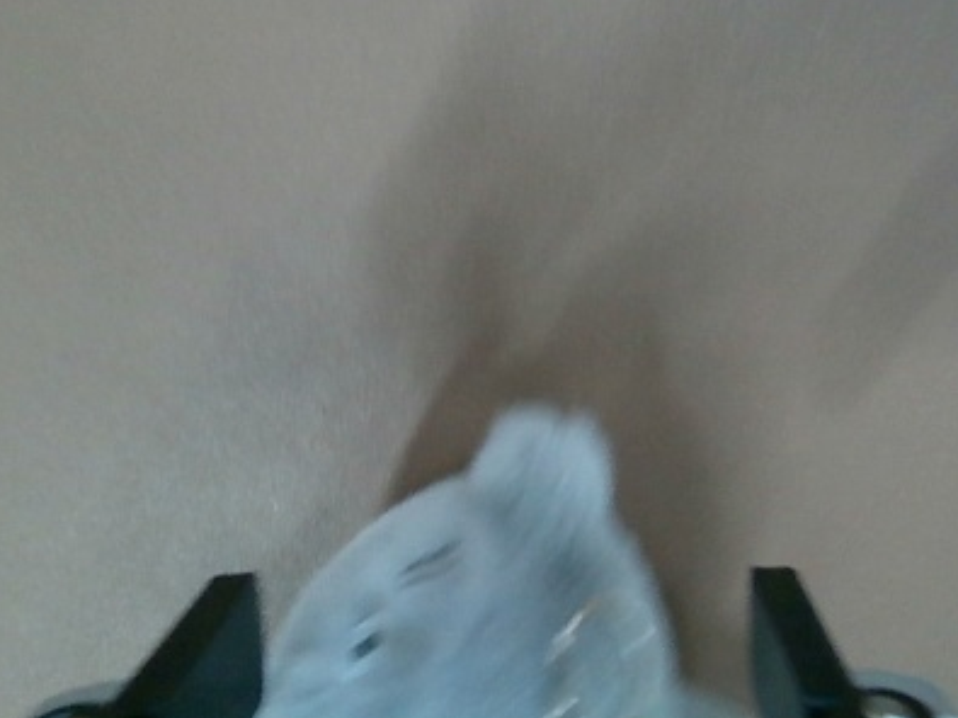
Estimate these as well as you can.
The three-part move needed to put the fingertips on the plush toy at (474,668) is 6 millimetres left, 14 millimetres down and 0 millimetres back.
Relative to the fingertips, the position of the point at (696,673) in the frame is lower.
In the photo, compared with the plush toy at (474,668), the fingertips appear higher.
